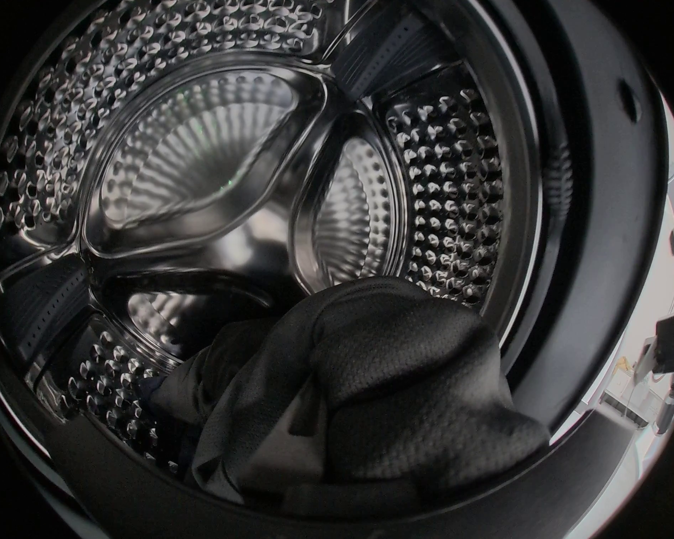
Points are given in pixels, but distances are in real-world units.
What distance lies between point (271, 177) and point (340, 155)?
10.9cm

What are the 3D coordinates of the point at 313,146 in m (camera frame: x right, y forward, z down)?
(-0.029, 0.205, -0.155)

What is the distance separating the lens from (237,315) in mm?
212

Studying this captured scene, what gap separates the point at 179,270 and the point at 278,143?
18.6 centimetres

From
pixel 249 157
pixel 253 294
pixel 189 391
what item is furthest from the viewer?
pixel 253 294

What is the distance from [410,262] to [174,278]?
35.4 cm

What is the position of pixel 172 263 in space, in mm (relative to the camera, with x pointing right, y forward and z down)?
(-189, 168, -6)

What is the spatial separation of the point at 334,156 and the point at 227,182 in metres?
0.141

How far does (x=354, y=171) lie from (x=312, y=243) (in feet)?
0.420

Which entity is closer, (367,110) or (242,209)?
(242,209)

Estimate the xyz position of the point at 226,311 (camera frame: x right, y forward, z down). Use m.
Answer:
(-0.140, 0.208, 0.053)

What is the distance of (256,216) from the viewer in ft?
0.617

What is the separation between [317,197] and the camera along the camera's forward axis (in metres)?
0.222

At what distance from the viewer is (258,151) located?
17.2cm

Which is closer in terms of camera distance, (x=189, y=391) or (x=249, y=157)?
(x=189, y=391)

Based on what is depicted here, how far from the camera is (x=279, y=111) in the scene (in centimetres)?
17.6

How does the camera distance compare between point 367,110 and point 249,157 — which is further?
point 367,110

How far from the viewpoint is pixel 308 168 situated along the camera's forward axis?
20.7cm

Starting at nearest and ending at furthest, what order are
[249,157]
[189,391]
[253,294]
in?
[189,391], [249,157], [253,294]

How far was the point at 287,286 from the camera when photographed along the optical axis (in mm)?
225

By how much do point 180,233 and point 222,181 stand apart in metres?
0.072

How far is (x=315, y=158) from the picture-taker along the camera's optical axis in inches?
8.23

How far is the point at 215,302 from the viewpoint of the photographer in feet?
0.664
